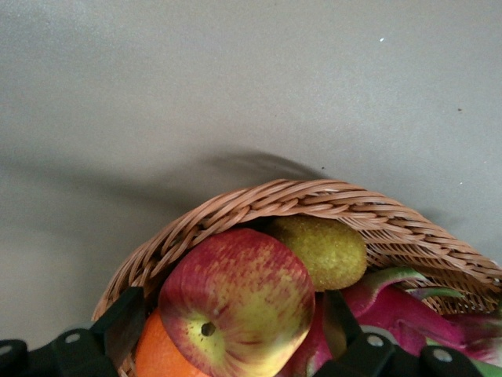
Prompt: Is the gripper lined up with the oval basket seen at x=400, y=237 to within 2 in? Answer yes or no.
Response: No

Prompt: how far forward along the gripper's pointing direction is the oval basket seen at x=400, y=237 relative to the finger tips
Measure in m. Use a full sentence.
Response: The forward offset of the oval basket seen at x=400, y=237 from the gripper's fingertips along the gripper's axis is 0.027 m.

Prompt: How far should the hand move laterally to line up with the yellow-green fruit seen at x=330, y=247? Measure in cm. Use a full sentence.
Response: Lining my fingers up with the yellow-green fruit seen at x=330, y=247 takes a sideways move of 5.4 cm to the right.

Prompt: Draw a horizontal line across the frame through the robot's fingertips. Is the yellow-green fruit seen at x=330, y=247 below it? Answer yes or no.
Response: No.

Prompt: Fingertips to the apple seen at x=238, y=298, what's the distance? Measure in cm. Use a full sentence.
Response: From the fingertips, the distance to the apple seen at x=238, y=298 comes to 4.4 cm.

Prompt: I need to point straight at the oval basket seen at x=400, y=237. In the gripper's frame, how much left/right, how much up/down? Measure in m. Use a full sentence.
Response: To center the oval basket seen at x=400, y=237 on the tool axis, the gripper moves 0.101 m to the right and 0.032 m up.

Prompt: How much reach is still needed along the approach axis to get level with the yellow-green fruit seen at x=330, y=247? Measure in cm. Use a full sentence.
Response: Depth-wise, along the approach, the yellow-green fruit seen at x=330, y=247 lies in front of the fingers by 1.1 cm.

